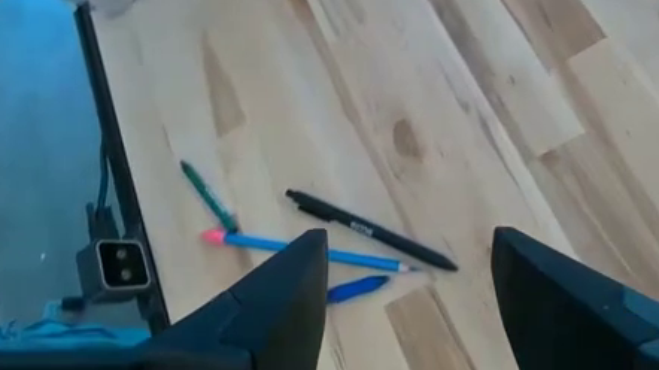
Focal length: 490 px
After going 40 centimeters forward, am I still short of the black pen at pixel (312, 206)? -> No
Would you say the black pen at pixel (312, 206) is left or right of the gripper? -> Left
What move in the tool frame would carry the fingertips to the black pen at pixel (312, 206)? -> Left: 5.6 centimeters, then down: 10.5 centimeters, then forward: 24.4 centimeters
